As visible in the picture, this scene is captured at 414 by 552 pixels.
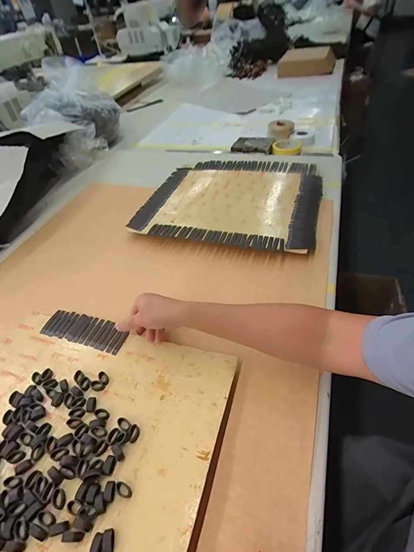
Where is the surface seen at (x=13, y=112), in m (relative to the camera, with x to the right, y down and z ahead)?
(-0.929, -0.786, 1.425)

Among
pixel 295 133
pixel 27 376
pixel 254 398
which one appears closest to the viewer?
pixel 254 398

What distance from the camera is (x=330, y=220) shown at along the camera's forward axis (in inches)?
29.57

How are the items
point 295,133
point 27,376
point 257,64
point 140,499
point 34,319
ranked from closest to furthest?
point 140,499
point 27,376
point 34,319
point 295,133
point 257,64

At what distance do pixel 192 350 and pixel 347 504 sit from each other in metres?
0.343

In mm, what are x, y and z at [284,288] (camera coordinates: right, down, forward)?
(153, 24, 590)

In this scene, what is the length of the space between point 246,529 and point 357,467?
260mm

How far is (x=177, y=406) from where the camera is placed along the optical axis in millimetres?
439

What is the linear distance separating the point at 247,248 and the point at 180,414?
15.04 inches

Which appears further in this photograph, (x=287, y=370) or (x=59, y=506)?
(x=287, y=370)

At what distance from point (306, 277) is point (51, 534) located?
1.790 ft

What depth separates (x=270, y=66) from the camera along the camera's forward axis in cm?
210.4

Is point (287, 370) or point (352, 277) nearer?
point (287, 370)

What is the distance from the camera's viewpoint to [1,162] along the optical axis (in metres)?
0.827

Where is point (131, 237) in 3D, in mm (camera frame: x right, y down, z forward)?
(-192, -98, 753)

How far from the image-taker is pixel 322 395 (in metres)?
0.443

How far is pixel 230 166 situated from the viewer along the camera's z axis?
98.8 cm

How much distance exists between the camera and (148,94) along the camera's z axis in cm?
165.8

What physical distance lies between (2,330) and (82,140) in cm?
78.0

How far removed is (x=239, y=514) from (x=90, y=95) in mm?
1414

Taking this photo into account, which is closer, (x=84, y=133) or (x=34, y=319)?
(x=34, y=319)

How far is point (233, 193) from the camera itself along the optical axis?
82.9cm

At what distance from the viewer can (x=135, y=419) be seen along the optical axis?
16.95 inches
